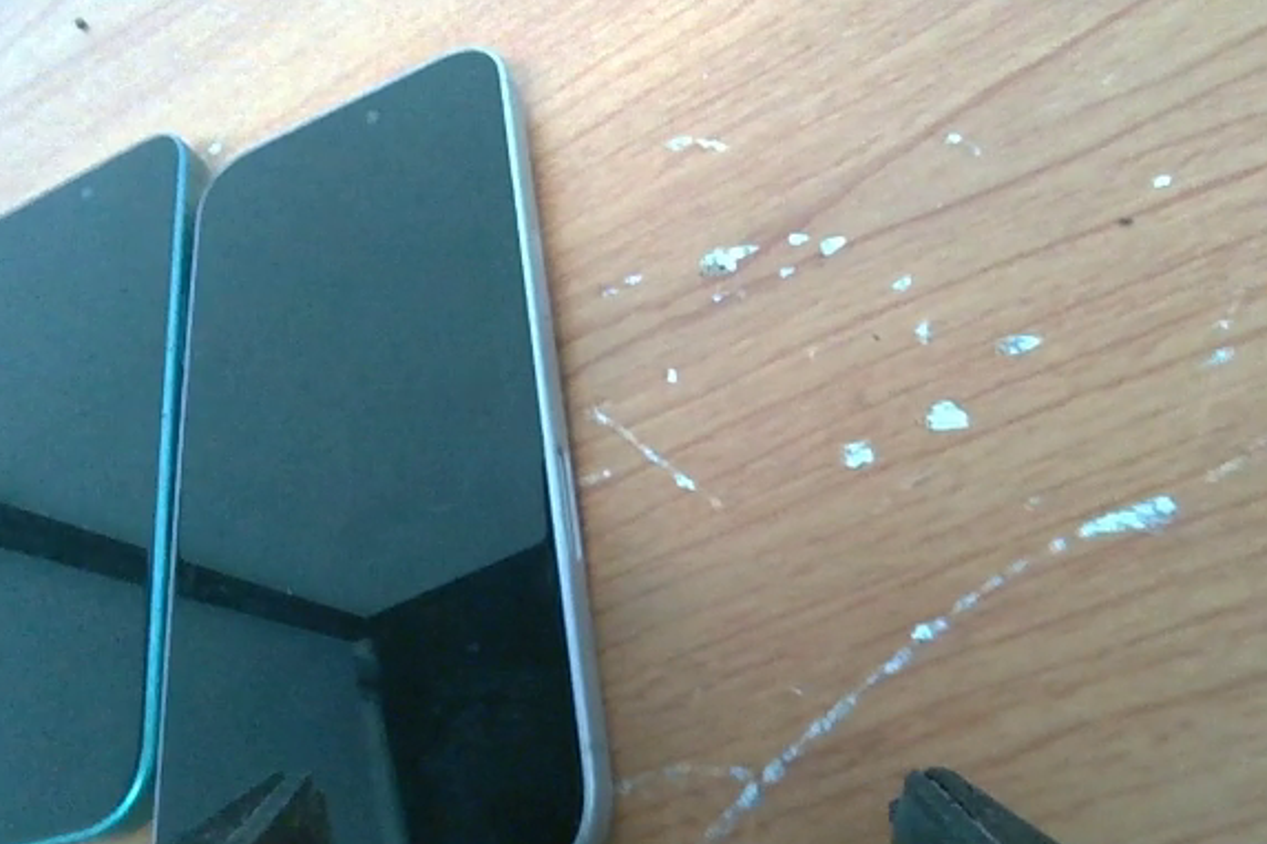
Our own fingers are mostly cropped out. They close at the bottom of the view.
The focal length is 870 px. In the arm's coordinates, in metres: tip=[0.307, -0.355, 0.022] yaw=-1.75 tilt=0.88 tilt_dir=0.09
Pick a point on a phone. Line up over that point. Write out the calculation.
Phone: pixel (381, 621)
Where the gripper would land: (650, 831)
Offset right in the picture ≈ -0.038 m
Offset up in the picture ≈ 0.029 m
Picture right, in the arm's axes = (cos(yaw), sin(yaw)) = (cos(-1.75), sin(-1.75)) = (-0.178, -0.984)
Picture up, in the arm's axes = (-sin(yaw), cos(yaw)) = (0.984, -0.178)
Move = offset right * picture right + offset up * picture up = -0.038 * (-0.178, -0.984) + 0.029 * (0.984, -0.178) = (0.035, 0.032) m
Goal = tip + move = (0.307, -0.355) + (0.035, 0.032) = (0.342, -0.323) m
Length of the move = sqrt(0.035^2 + 0.032^2) = 0.047 m
Lined up to begin with (within 0.02 m)? 0.047 >= 0.02, so no
